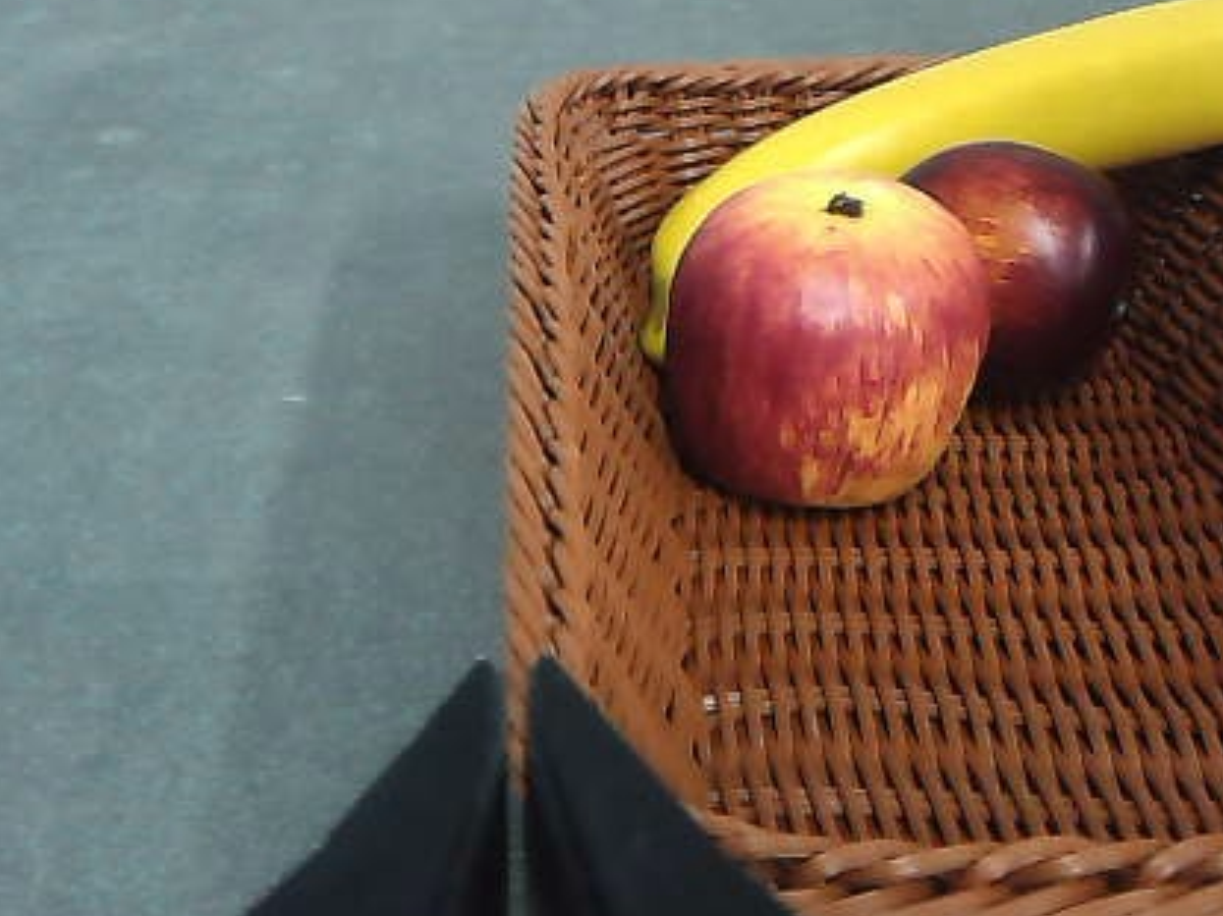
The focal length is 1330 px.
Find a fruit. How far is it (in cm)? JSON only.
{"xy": [832, 319], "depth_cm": 27.6}
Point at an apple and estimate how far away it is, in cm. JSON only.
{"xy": [1047, 222], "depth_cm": 32.2}
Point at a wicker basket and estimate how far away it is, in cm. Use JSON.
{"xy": [1074, 714], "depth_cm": 26.2}
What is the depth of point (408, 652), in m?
0.291
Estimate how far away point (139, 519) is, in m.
0.331
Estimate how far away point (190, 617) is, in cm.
30.2
